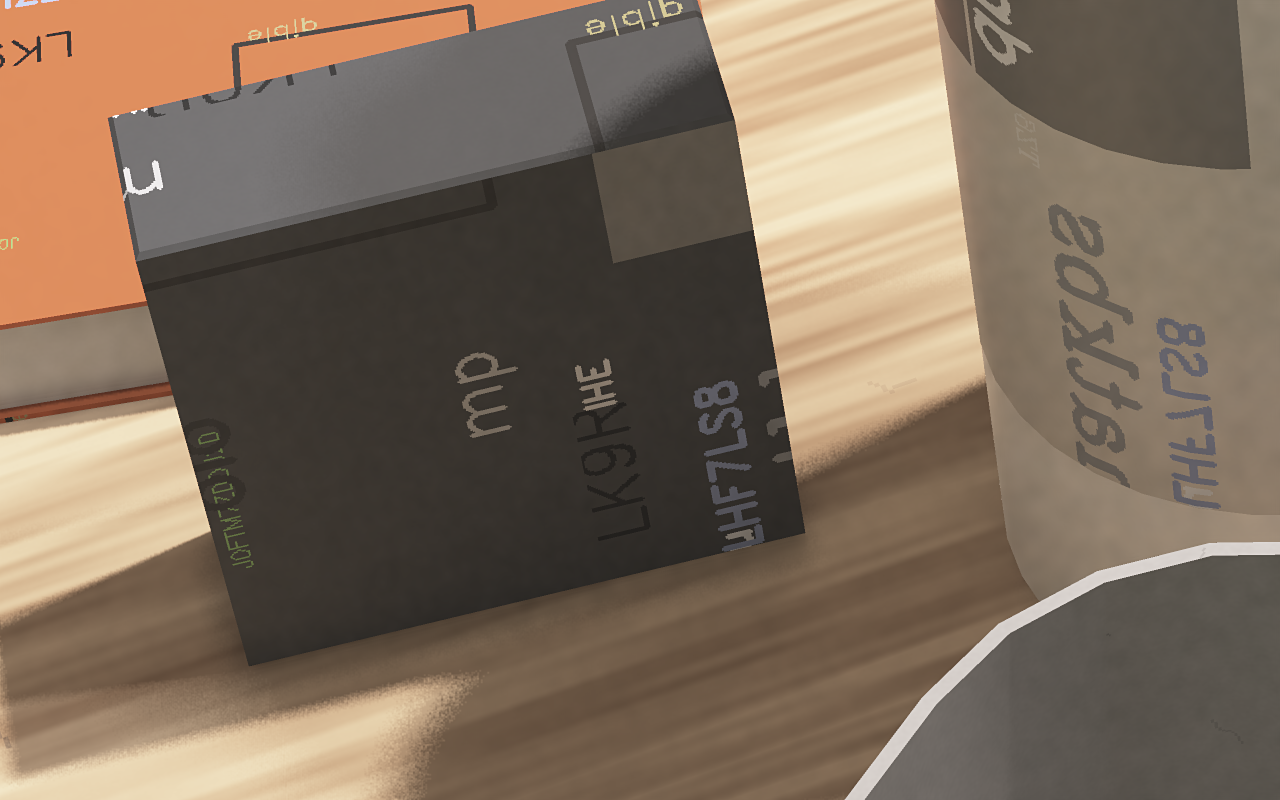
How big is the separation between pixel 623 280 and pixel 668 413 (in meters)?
0.027

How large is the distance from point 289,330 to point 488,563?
0.057 metres

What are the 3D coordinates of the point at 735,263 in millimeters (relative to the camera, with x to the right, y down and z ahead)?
(13, -19, 782)

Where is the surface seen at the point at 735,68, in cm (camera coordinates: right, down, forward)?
(1.5, -5.2, 89.3)

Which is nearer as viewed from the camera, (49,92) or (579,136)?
(579,136)

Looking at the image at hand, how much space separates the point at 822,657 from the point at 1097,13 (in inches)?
5.37

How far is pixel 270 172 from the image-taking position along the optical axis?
2.519 ft

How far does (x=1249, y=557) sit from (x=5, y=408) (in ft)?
0.791

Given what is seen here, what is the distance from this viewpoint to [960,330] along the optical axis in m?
0.847

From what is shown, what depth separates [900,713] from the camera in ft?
2.614

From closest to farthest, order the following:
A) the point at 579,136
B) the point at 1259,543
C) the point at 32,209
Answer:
the point at 1259,543 → the point at 579,136 → the point at 32,209

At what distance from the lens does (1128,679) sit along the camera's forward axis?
0.703 metres

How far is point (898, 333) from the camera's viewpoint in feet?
2.783

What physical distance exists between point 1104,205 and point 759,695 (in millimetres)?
109

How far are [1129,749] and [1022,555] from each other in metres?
0.097

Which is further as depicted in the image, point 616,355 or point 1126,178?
point 616,355

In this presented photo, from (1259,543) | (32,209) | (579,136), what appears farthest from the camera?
(32,209)

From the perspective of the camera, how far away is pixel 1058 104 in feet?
2.360

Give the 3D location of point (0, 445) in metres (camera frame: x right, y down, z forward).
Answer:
(-0.096, 0.007, 0.858)

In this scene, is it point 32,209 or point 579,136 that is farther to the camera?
point 32,209

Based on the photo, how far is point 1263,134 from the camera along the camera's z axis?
27.91 inches

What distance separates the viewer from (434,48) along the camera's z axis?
2.561 feet

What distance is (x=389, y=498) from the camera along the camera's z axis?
0.800 metres
